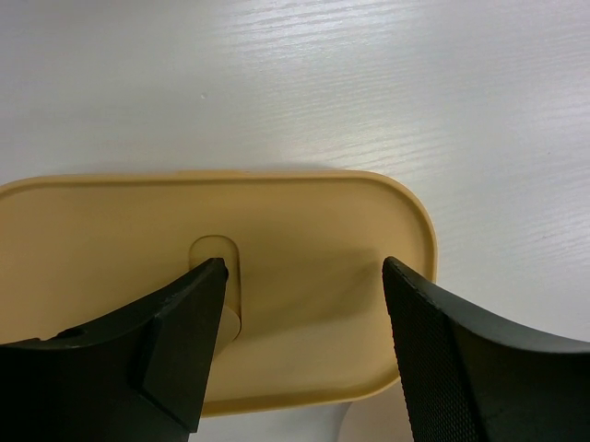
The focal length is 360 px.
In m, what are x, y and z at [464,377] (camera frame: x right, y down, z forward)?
(0.034, 0.032, 0.074)

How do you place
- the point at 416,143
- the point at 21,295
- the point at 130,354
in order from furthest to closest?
the point at 416,143 → the point at 21,295 → the point at 130,354

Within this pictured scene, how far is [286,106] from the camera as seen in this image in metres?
0.181

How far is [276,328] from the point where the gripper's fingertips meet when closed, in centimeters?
4.8

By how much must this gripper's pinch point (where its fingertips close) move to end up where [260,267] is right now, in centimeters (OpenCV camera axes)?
(-2.0, 0.3, 2.3)

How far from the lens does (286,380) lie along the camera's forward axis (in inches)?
7.42

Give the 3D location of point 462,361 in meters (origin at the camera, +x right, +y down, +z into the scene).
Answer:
(0.034, 0.029, 0.075)

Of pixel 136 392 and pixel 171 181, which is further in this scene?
pixel 171 181

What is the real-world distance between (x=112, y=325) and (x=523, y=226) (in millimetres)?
217

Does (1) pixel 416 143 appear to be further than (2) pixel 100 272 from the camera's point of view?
Yes

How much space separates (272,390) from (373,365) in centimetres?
5.6

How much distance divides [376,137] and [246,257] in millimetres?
92

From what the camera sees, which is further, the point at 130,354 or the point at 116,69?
the point at 116,69

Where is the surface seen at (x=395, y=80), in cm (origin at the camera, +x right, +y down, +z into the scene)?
(5.0, -7.3, 18.6)

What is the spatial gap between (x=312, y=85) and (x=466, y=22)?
8.7 cm

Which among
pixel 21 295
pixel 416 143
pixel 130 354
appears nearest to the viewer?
pixel 130 354

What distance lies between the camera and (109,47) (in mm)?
167

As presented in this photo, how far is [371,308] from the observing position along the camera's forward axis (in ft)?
0.622

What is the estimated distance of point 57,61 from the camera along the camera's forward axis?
0.542 feet

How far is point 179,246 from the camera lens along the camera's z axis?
0.536 ft

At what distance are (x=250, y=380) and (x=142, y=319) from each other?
0.379ft

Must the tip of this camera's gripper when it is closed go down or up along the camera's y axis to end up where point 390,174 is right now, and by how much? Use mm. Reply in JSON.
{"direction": "up", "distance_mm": 45}

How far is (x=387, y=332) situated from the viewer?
0.635 feet

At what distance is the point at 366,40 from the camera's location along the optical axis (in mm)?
180

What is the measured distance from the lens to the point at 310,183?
0.566 ft

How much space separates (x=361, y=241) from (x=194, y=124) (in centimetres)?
10.2

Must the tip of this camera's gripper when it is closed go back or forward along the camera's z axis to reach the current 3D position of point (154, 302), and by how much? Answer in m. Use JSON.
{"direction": "back", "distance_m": 0.052}
